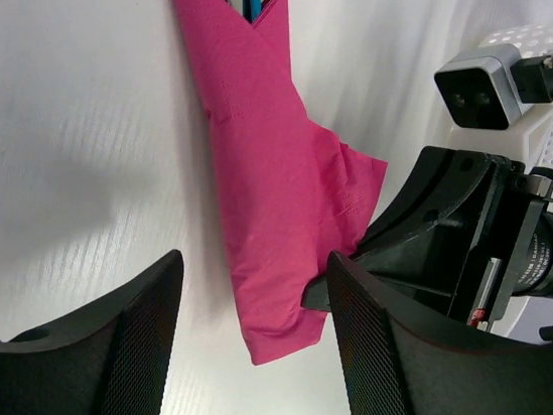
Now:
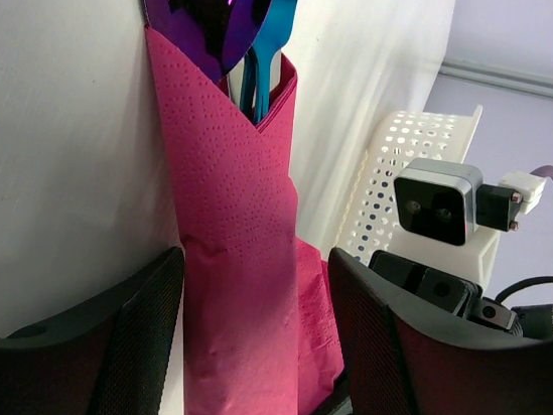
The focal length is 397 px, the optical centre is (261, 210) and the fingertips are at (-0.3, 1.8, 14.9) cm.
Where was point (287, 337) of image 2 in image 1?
[295, 192]
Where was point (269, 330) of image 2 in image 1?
[276, 183]
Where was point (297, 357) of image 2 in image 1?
[319, 219]
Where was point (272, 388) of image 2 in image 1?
[286, 230]
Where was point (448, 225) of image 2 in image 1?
[492, 110]
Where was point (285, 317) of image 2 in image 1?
[291, 176]
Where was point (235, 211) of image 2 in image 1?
[235, 88]
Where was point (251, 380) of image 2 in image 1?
[265, 219]
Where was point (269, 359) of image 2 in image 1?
[280, 206]
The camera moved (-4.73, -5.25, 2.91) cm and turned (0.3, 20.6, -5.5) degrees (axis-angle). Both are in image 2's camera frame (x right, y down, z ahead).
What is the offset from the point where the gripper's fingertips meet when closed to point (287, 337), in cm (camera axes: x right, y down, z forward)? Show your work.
In image 1: (295, 192)
Lens distortion: small
Corrected for the turn = (295, 192) rotated by (-0.3, -20.6, 5.5) degrees = (151, 190)
Shift in y = 190 - 337 = -147 px
Pixels from centre = 190 - 210 = -20 px
Depth = (focal length · move down - pixels from centre · move ahead) / shift = (397 · (-5.25) - (-20) · 2.91) / (-147) = (-2084.25 - (-58.2)) / (-147) = -2026.05 / (-147) = 13.8 cm
Right of the camera = (x - centre x) · depth / focal length = (287 - 261) · 13.8 / 397 = 0.9 cm
Down from the camera = (y - centre y) · depth / focal length = (337 - 210) · 13.8 / 397 = 4.4 cm
From the fingertips = (right, down, depth) - fingertips = (0.9, 4.4, 13.8) - (-0.3, 1.8, 14.9) = (1.2, 2.6, -1.1) cm
Is that point where the fingertips would close? maybe
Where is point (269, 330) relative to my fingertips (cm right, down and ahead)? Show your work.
In image 1: (276, 183)
Lens distortion: small
Corrected for the turn = (276, 183) rotated by (-0.3, -20.6, 5.5) degrees = (132, 178)
Shift in y = 178 - 330 = -152 px
Pixels from centre = 178 - 210 = -32 px
Depth = (focal length · move down - pixels from centre · move ahead) / shift = (397 · (-5.25) - (-32) · 2.91) / (-152) = (-2084.25 - (-93.12)) / (-152) = -1991.13 / (-152) = 13.1 cm
Right of the camera = (x - centre x) · depth / focal length = (269 - 261) · 13.1 / 397 = 0.3 cm
Down from the camera = (y - centre y) · depth / focal length = (330 - 210) · 13.1 / 397 = 4.0 cm
From the fingertips = (right, down, depth) - fingertips = (0.3, 4.0, 13.1) - (-0.3, 1.8, 14.9) = (0.6, 2.2, -1.8) cm
Is that point where the fingertips would close? maybe
